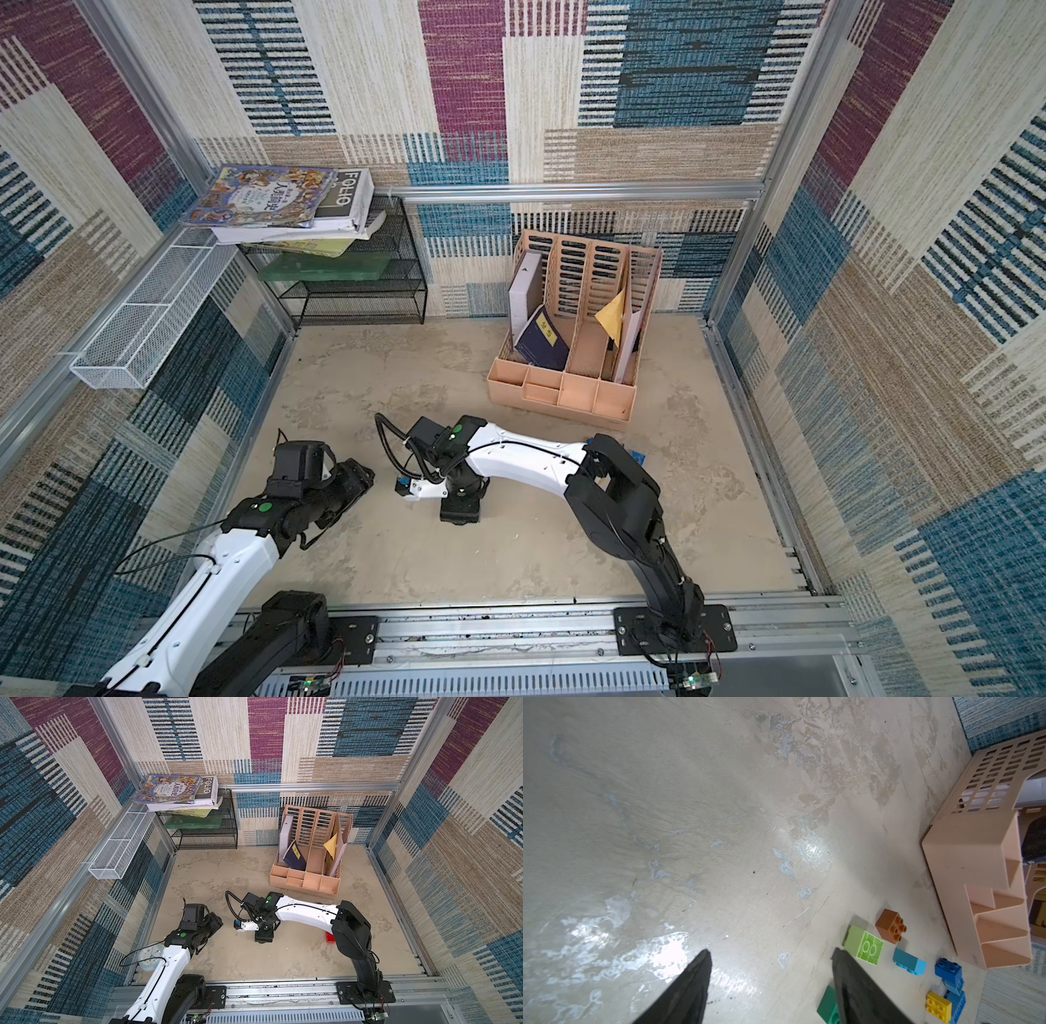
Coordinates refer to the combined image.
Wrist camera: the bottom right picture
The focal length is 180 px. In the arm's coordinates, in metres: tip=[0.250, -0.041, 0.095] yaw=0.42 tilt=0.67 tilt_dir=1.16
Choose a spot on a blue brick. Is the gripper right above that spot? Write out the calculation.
Blue brick: pixel (948, 970)
Spot straight below the gripper: (732, 914)
Offset right in the picture ≈ 0.409 m
Offset up in the picture ≈ -0.165 m
Picture right, in the arm's axes = (cos(yaw), sin(yaw)) = (cos(0.42), sin(0.42)) = (0.913, 0.408)
Picture up, in the arm's axes = (-sin(yaw), cos(yaw)) = (-0.408, 0.913)
Move = offset right × picture right + offset up × picture up = 0.409 × (0.913, 0.408) + (-0.165) × (-0.408, 0.913) = (0.441, 0.016) m
New position = tip + move = (0.250, -0.041) + (0.441, 0.016) = (0.691, -0.025) m
Distance to move = √(0.441² + 0.016²) = 0.441 m
Lined up (within 0.02 m)? 0.441 ≥ 0.02, so no
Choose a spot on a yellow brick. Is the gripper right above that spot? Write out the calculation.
Yellow brick: pixel (937, 1005)
Spot straight below the gripper: (732, 914)
Offset right in the picture ≈ 0.379 m
Offset up in the picture ≈ -0.221 m
Picture right, in the arm's axes = (cos(yaw), sin(yaw)) = (cos(0.42), sin(0.42)) = (0.913, 0.408)
Picture up, in the arm's axes = (-sin(yaw), cos(yaw)) = (-0.408, 0.913)
Move = offset right × picture right + offset up × picture up = 0.379 × (0.913, 0.408) + (-0.221) × (-0.408, 0.913) = (0.436, -0.047) m
New position = tip + move = (0.250, -0.041) + (0.436, -0.047) = (0.686, -0.088) m
Distance to move = √(0.436² + (-0.047)²) = 0.439 m
Lined up (within 0.02 m)? 0.439 ≥ 0.02, so no
